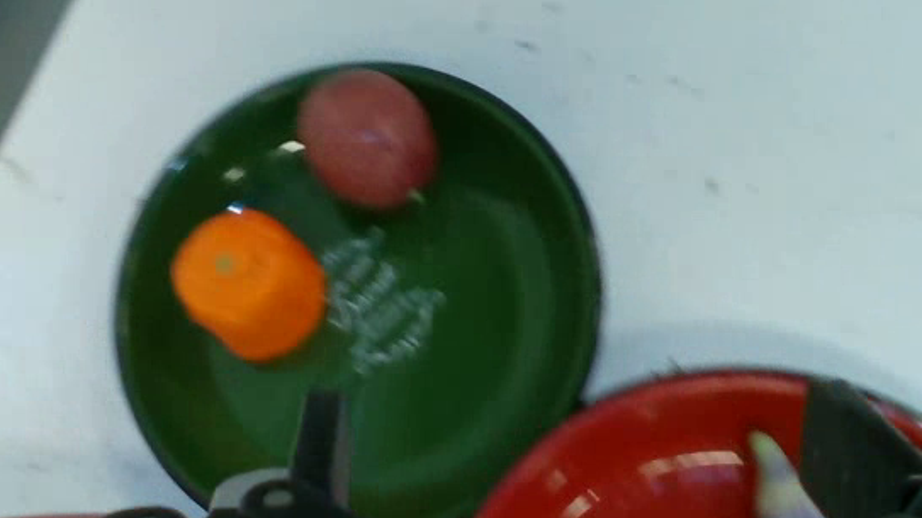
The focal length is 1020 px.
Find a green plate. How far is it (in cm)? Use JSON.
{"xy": [455, 338], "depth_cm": 46.1}
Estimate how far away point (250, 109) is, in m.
0.50
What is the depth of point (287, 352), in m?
0.48
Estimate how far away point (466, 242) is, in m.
0.47
